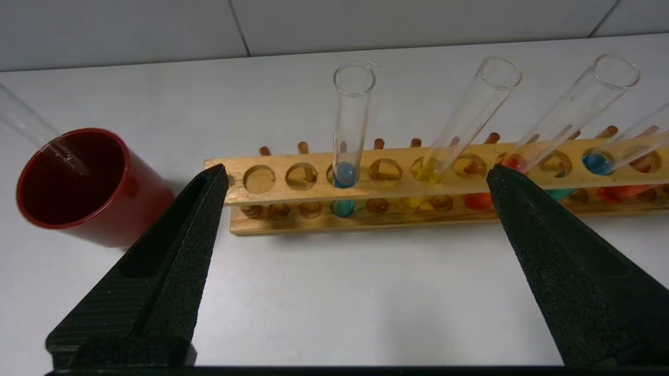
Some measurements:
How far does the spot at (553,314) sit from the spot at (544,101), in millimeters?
About 348 mm.

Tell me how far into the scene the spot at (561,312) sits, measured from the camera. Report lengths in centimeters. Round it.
About 8 cm.

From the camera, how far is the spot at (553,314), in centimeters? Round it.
About 9 cm.

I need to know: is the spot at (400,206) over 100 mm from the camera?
Yes.

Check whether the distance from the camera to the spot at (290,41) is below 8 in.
No.

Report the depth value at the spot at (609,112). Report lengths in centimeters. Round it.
About 35 cm.

